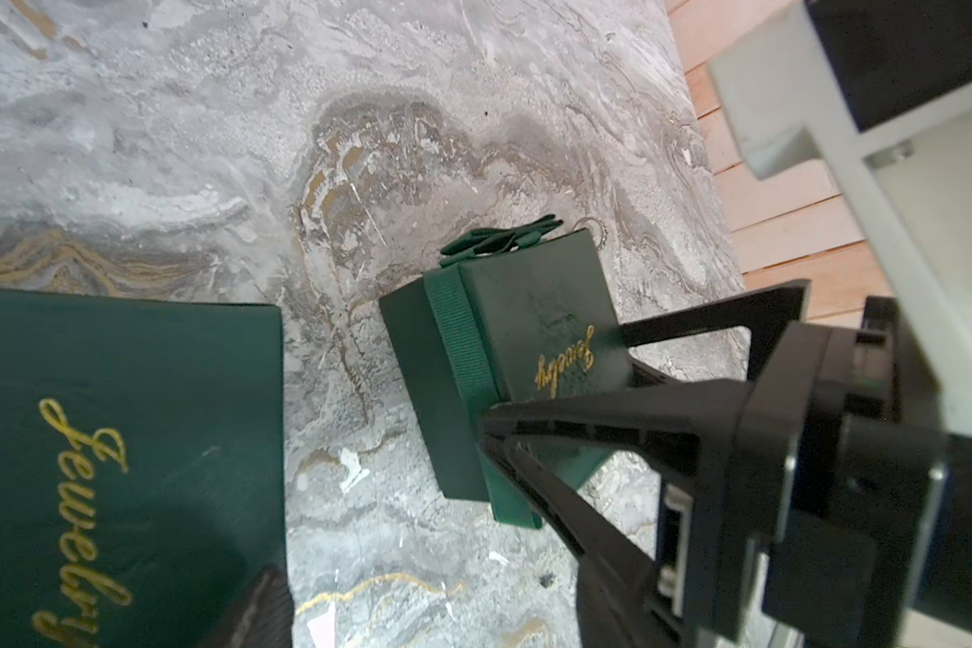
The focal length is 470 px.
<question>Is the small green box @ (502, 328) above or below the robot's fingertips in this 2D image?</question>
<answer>above</answer>
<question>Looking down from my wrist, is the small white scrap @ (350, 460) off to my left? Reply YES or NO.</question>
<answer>YES</answer>
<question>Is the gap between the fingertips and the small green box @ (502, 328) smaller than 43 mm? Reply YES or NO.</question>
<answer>NO</answer>
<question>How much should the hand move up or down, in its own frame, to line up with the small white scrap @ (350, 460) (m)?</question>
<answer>down by 0.029 m</answer>
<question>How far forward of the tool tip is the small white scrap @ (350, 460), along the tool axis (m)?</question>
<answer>approximately 0.063 m</answer>
